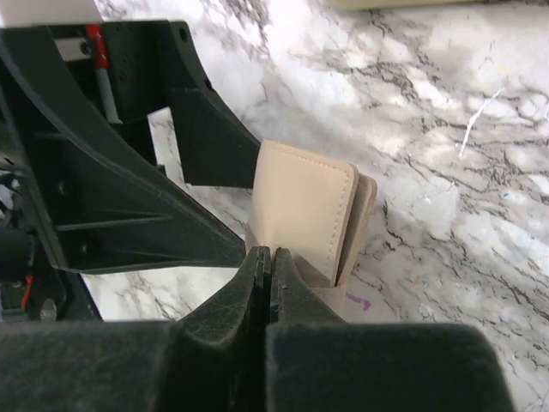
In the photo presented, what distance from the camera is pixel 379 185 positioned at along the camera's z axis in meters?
0.21

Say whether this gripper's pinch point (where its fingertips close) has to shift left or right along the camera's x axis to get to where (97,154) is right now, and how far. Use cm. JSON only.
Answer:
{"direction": "left", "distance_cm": 6.7}

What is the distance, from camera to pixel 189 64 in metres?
0.22

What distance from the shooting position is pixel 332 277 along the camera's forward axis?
0.469 feet

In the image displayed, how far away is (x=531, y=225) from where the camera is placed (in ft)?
0.55

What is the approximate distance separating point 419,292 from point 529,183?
0.07 m

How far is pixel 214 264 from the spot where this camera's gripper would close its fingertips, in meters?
0.03

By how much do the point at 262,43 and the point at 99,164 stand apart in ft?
0.58

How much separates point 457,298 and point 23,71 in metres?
0.21

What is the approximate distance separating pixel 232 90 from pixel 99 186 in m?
0.16

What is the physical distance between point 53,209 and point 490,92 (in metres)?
0.21

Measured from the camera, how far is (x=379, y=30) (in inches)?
8.98

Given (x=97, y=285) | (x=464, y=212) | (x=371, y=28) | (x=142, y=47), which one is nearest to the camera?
(x=464, y=212)

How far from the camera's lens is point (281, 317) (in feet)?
0.26

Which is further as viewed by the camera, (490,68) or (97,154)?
(490,68)

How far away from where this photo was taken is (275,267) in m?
0.12

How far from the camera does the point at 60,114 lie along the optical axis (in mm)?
138

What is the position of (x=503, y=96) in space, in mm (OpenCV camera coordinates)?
(116, -55, 183)

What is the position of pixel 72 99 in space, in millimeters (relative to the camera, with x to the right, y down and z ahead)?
(-77, -41, 144)

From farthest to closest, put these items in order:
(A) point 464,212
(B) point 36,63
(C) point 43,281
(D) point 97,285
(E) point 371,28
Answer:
(C) point 43,281, (D) point 97,285, (E) point 371,28, (A) point 464,212, (B) point 36,63

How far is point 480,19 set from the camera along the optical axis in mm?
195

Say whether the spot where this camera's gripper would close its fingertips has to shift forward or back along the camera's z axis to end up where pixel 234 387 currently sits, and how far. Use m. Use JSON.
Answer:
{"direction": "back", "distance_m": 0.094}

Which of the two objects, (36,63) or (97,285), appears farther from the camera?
(97,285)

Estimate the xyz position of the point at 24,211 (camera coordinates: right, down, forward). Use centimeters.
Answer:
(-30.3, 0.7, 45.7)

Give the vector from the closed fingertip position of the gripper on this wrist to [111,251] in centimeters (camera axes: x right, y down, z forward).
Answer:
(-7.6, 0.1, 2.7)

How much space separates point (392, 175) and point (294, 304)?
0.474ft

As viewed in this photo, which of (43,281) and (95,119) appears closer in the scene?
(95,119)
